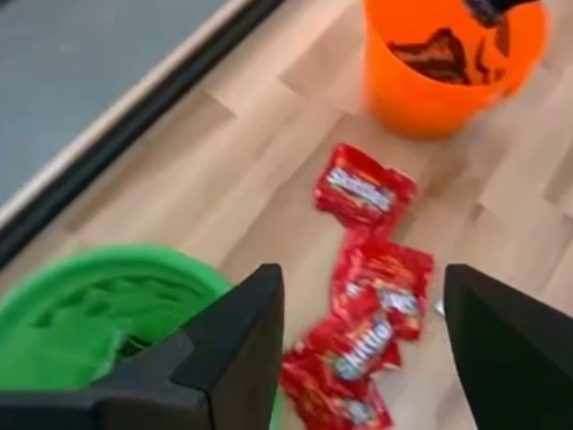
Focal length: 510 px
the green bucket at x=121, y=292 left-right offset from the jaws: Left: 0.137 metres.
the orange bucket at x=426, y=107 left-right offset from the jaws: Right: 0.073 metres.
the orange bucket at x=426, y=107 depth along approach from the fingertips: 0.307 metres.
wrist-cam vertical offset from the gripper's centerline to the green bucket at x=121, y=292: Down: 0.113 metres.
